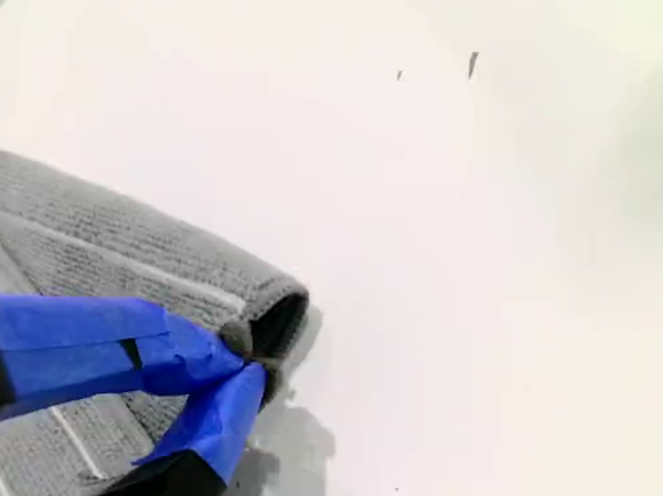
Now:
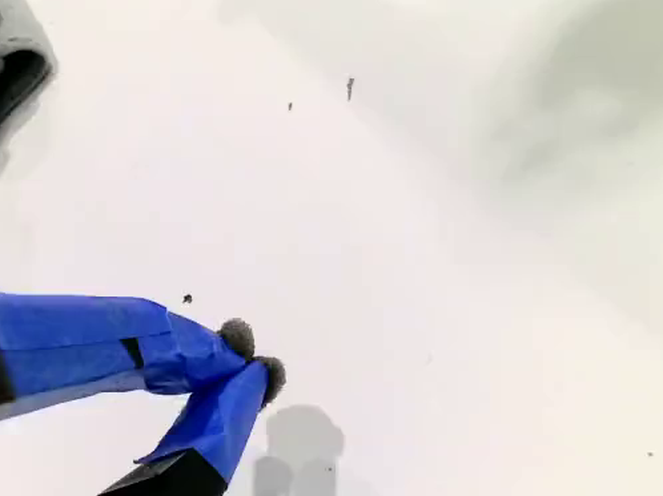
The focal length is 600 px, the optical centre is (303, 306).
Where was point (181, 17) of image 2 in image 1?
out of view
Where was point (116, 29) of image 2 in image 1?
out of view
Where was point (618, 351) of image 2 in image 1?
out of view
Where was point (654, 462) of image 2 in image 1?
out of view
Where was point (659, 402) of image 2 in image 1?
out of view
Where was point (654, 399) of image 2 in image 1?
out of view
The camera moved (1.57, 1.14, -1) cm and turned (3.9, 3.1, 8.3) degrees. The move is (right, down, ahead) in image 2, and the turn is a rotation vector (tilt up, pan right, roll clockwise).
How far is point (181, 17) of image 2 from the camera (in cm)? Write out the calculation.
Match in image 1: out of view, so can't triangulate
Depth ≈ 25.4 cm
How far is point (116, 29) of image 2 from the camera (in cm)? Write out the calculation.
Match in image 1: out of view, so can't triangulate
Depth ≈ 27.7 cm
